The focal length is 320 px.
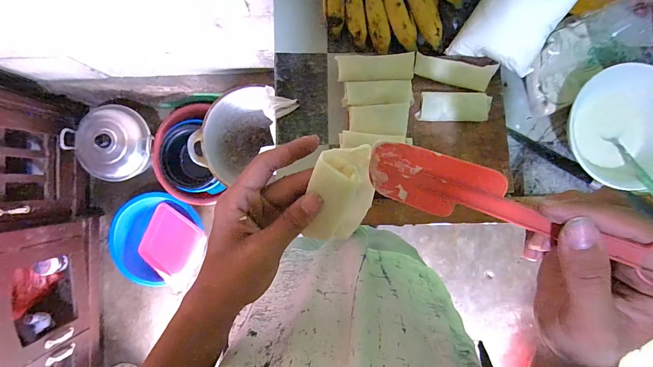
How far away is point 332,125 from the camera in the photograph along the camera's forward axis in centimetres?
48.1

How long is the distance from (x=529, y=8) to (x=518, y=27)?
0.077 feet

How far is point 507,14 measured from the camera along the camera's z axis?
0.383 m

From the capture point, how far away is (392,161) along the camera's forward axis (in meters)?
0.249

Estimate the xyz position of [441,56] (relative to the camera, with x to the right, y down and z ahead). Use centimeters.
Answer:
(16.0, -17.6, 44.8)

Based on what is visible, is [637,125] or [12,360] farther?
[12,360]

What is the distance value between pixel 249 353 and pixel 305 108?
0.323 metres

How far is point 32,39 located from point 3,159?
39.7 centimetres

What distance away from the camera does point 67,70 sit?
103.2cm

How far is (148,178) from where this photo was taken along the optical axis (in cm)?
123.3

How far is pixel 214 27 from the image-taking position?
80.2cm

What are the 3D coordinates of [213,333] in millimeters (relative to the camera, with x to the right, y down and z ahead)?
(-90, 120, 257)

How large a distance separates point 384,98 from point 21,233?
1202 millimetres

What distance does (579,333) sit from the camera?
0.189 m

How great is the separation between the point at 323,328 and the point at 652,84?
511 millimetres

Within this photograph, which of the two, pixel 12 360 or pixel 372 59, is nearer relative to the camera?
pixel 372 59

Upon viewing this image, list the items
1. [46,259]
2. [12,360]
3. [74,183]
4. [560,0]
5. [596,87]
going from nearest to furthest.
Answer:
[560,0], [596,87], [12,360], [46,259], [74,183]

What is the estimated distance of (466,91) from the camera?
0.439 meters

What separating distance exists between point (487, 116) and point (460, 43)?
0.341 ft

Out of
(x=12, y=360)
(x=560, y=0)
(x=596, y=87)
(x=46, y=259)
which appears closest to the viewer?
(x=560, y=0)

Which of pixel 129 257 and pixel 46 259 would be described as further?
pixel 129 257

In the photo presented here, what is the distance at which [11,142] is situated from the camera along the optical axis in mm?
1051

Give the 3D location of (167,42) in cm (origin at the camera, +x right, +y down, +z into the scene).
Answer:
(-42.9, -38.4, 87.5)
